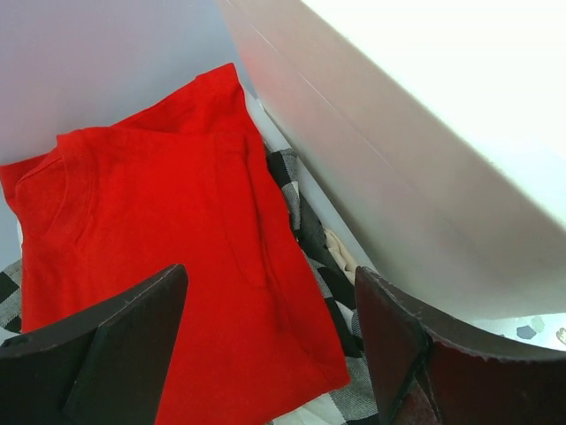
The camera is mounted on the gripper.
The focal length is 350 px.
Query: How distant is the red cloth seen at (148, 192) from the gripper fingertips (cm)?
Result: 21.2 cm
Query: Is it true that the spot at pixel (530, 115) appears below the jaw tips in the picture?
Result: no
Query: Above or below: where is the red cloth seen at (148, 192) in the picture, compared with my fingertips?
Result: above
